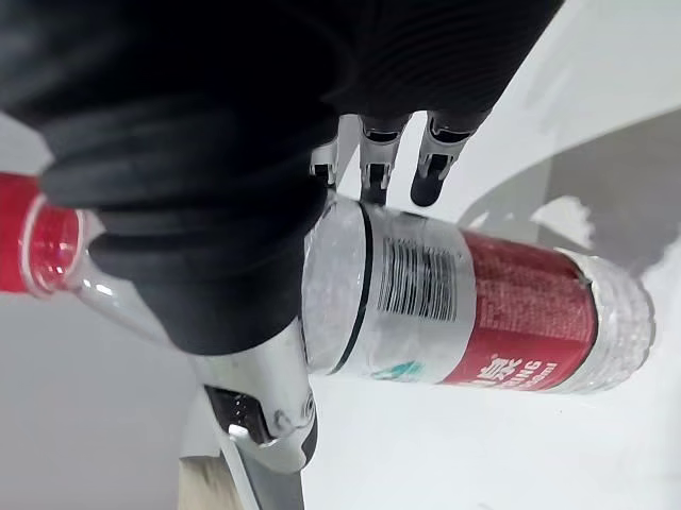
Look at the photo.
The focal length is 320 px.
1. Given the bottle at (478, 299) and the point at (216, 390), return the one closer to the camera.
the point at (216, 390)
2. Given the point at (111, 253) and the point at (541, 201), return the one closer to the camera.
the point at (111, 253)
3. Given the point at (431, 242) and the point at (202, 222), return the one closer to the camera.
the point at (202, 222)
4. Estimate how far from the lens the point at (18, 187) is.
86 mm
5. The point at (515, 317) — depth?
100 mm
